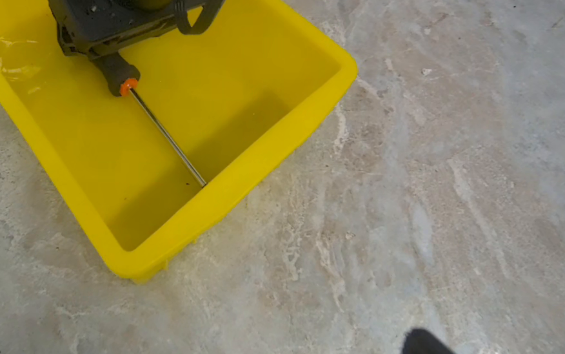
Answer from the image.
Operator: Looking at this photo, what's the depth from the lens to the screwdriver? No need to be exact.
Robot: 29 centimeters
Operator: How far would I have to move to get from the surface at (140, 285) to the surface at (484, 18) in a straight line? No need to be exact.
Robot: 36 centimeters
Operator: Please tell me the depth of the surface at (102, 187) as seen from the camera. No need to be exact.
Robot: 28 centimeters
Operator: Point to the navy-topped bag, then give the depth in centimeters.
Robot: no navy-topped bag in view
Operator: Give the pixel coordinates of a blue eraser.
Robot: no blue eraser visible
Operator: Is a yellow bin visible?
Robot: yes
